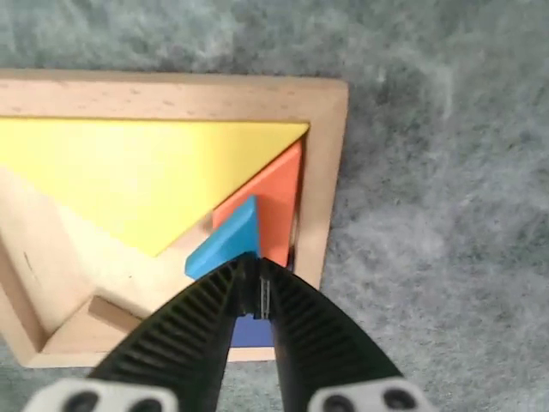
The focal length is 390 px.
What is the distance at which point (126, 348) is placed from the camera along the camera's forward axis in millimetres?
86

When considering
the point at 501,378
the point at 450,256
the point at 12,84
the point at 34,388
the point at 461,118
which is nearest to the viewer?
the point at 12,84

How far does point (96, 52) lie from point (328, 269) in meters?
0.11

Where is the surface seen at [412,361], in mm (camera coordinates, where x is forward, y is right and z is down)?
(193, 64, 77)

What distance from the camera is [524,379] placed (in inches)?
8.32

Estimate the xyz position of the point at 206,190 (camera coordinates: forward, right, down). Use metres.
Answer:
(0.116, -0.023, -0.005)

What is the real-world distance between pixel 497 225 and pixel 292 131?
0.297 feet

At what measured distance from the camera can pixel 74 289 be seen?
147 mm

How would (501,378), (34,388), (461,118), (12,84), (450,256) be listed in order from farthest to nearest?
1. (501,378)
2. (34,388)
3. (450,256)
4. (461,118)
5. (12,84)

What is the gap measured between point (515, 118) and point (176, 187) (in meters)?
0.11

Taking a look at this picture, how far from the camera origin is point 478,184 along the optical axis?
13.4cm

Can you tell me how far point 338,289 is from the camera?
0.16 metres

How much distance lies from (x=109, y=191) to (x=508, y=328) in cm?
18.2

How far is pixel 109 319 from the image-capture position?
14.9cm

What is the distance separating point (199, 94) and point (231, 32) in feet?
0.06

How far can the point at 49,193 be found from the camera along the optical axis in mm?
112

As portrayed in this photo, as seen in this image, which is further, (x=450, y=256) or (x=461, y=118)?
(x=450, y=256)

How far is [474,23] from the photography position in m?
0.10

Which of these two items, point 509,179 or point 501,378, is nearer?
point 509,179

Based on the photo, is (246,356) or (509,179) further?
(246,356)

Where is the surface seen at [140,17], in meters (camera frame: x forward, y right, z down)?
(0.097, -0.036, -0.047)

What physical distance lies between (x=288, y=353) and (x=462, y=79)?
0.09 m

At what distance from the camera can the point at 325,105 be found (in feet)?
0.34
